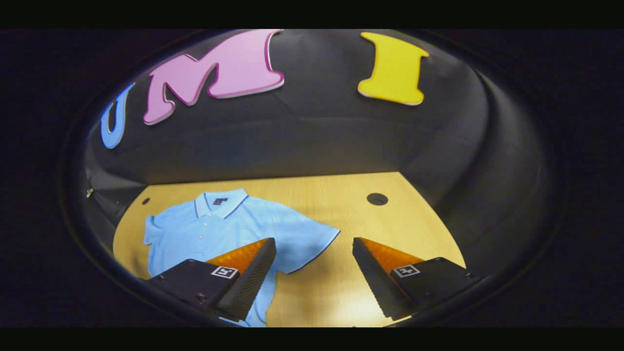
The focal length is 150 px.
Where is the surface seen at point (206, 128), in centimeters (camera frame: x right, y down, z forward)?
(-27.6, -17.4, 27.1)

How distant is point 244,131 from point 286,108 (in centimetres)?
12.3

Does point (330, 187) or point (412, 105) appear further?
point (330, 187)

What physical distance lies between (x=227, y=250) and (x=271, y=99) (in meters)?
0.374

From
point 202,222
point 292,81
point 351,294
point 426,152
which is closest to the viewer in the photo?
point 351,294

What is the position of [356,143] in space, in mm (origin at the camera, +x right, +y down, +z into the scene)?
(118, -135, 369)

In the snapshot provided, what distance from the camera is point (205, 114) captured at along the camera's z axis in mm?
233

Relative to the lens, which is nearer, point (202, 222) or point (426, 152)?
point (202, 222)

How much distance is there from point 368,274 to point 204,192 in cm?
55.0

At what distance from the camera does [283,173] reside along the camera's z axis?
0.458 m

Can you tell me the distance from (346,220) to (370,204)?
0.087 m

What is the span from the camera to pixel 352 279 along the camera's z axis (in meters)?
0.198

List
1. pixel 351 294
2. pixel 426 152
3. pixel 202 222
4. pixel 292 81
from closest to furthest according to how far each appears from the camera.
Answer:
pixel 351 294 < pixel 292 81 < pixel 202 222 < pixel 426 152

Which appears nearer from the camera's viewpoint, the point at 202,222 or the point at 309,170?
the point at 202,222

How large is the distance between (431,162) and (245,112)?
581 mm

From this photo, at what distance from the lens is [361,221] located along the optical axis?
12.30 inches

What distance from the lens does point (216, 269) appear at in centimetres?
6.3

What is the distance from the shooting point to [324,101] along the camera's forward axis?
0.261 metres

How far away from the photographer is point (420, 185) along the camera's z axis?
0.448 meters

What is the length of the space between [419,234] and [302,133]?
0.398 m

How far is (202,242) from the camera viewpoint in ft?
0.823

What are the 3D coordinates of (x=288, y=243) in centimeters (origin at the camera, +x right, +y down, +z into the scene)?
(-4.7, 12.5, 27.2)

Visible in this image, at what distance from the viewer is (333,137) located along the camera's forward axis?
352mm
